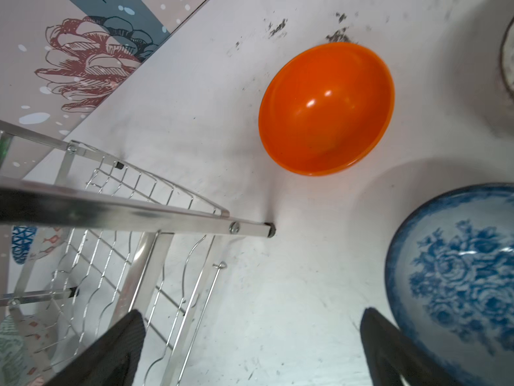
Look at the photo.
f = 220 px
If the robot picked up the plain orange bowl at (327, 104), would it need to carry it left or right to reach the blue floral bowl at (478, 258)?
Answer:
Right
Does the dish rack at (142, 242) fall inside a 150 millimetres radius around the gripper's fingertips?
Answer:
Yes
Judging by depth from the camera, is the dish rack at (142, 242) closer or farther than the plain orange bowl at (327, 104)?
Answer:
Closer
